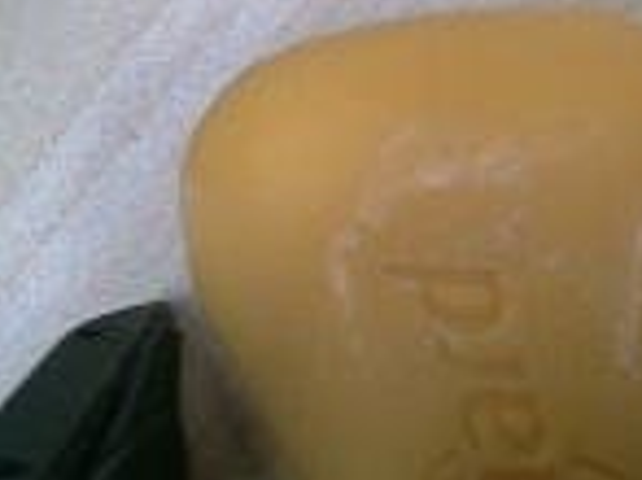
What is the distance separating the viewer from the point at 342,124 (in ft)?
0.225

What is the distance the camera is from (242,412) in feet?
0.338

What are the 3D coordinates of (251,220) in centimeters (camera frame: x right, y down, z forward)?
(-0.5, -0.1, 7.0)

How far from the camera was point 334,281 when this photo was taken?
6.7cm

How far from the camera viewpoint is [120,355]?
3.15 inches

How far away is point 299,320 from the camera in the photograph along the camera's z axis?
69 millimetres

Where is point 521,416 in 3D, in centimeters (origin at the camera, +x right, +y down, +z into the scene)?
(1.4, 1.3, 6.6)

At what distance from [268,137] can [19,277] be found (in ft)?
0.149

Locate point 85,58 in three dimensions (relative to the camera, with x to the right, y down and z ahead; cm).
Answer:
(-2.5, -1.9, 10.3)

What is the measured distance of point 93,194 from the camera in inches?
4.08

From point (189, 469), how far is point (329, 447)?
3.8 centimetres

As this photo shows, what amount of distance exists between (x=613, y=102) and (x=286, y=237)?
25 millimetres

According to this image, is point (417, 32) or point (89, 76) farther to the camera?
point (89, 76)

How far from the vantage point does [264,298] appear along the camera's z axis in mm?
70

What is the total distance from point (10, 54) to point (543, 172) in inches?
2.45

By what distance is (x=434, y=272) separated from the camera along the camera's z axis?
66mm

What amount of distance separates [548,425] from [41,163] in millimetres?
63

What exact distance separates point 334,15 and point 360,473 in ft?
0.179

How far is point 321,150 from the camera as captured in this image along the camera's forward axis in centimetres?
6.8
